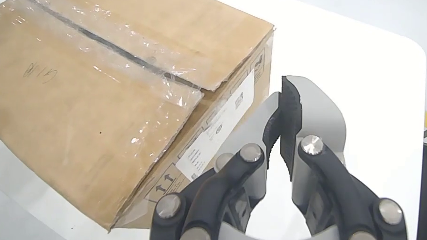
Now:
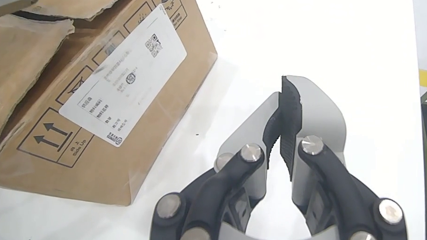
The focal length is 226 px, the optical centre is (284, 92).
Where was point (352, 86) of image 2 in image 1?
[368, 131]
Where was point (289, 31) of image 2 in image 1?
[318, 71]
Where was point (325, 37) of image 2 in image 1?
[349, 82]
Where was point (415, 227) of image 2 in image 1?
out of view
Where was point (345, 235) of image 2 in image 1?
on the gripper
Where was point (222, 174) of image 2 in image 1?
on the gripper
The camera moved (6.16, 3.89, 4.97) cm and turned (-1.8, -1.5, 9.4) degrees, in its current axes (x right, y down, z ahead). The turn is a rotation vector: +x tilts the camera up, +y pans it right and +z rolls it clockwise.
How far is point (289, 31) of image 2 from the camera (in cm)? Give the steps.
Same point in image 1: (318, 71)
Lens distortion: small
Corrected for the turn = (318, 71) rotated by (1.8, 1.5, -9.4) degrees = (320, 58)
Shift in x = 320 − 289 = 31 px
Pixels from centre = 320 − 284 = 36 px
Depth = (focal length × move right − pixels from centre × move ahead) ÷ shift = (226 × 6.16 − 36 × 4.97) ÷ 31 = (1392.16 − 178.92) ÷ 31 = 1213.24 ÷ 31 = 39.1 cm
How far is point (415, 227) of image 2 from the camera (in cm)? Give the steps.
Same point in image 1: out of view, so can't triangulate
Depth ≈ 23.5 cm
